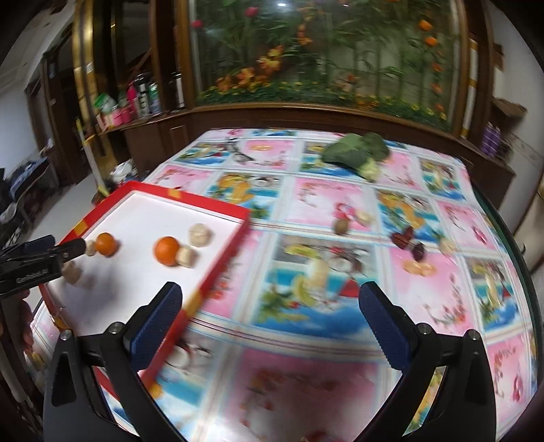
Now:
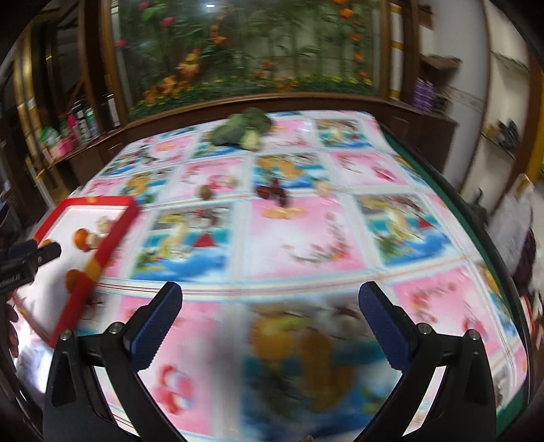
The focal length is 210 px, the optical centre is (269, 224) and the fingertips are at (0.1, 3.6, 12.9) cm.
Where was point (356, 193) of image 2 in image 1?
[465, 255]
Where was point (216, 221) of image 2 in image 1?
[360, 266]
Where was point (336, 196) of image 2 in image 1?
[454, 255]
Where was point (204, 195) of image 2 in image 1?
[339, 228]
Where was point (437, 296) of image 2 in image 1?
[506, 357]
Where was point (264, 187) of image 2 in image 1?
[399, 233]
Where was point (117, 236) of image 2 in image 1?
[225, 257]
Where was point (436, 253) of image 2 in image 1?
[510, 320]
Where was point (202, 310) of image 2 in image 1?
[360, 372]
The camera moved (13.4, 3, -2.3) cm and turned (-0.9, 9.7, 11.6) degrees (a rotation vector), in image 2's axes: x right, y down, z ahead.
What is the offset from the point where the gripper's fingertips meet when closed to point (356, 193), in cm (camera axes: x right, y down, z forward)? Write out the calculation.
Same point in image 1: (465, 255)
Lens distortion: too large to triangulate
Depth by eye ≈ 27.6 cm
Right of the camera ≈ 12.2 cm
Down from the camera ≈ -4.3 cm
Offset = (right, down, depth) − fingertips = (12.2, -4.3, 27.6) − (0.1, 3.6, 12.9) = (12.1, -7.9, 14.7) cm
Would closing now pinch that exact spot? no
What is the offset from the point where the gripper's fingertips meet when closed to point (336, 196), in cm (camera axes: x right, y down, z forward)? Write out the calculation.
Same point in image 1: (454, 255)
Lens distortion: too large to triangulate
Depth by eye ≈ 27.5 cm
Right of the camera ≈ 9.2 cm
Down from the camera ≈ -3.9 cm
Offset = (right, down, depth) − fingertips = (9.2, -3.9, 27.5) − (0.1, 3.6, 12.9) = (9.1, -7.5, 14.6) cm
Would closing now pinch that exact spot? no
